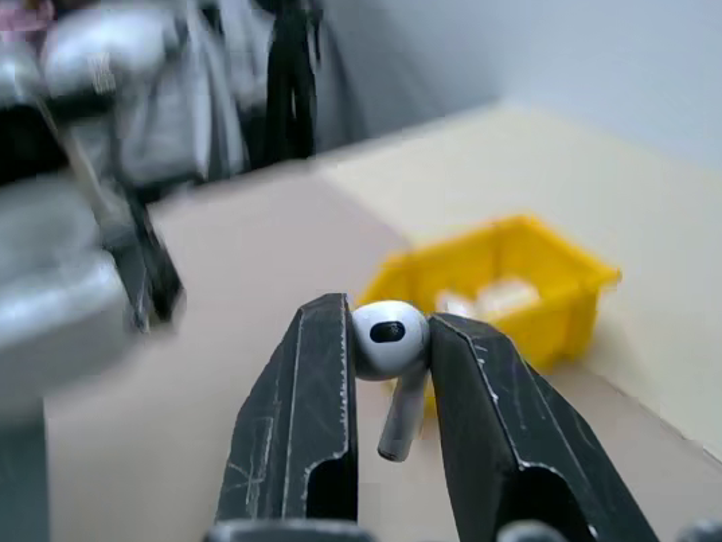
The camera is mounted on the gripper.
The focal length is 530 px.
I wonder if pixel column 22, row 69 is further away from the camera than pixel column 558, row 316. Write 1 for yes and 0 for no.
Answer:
0
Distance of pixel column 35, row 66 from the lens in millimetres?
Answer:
169
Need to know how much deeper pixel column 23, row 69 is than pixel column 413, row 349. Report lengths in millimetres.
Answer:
68
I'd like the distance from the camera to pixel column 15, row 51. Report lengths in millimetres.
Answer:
165
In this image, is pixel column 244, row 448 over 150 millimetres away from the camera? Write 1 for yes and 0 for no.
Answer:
0
